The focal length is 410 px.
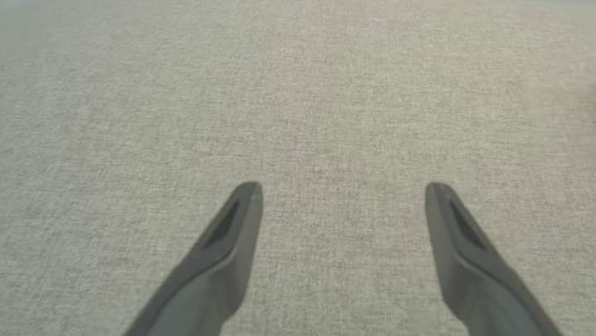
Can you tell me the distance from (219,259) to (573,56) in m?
0.317

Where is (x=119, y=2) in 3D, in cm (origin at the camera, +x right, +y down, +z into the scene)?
(-15.9, -14.9, 37.6)

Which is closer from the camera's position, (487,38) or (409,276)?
(409,276)

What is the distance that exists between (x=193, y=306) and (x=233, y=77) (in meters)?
0.214

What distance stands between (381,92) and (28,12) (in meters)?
0.338

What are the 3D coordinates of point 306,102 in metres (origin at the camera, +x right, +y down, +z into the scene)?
(0.006, -0.040, 0.245)

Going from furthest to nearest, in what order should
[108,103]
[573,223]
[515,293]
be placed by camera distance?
[108,103] > [573,223] > [515,293]

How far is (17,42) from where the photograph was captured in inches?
13.00

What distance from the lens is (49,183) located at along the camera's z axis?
0.684 feet

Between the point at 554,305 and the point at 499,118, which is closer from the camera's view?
the point at 554,305

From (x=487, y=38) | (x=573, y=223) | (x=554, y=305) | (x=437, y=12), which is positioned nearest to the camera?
(x=554, y=305)

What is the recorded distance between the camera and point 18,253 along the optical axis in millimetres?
181

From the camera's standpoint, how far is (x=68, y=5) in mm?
382

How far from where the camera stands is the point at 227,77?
26.8cm

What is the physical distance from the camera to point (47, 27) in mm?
348

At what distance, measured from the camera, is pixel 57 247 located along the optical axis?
0.600 ft

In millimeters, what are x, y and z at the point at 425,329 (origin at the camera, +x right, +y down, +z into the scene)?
(49, 62, 151)

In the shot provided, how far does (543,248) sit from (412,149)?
7.9cm

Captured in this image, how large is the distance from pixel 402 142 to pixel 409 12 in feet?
0.591

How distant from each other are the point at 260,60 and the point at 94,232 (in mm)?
155

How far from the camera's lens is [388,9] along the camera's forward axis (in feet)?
1.156

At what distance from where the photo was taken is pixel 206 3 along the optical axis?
1.199 feet

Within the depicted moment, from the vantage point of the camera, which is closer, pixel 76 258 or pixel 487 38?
pixel 76 258
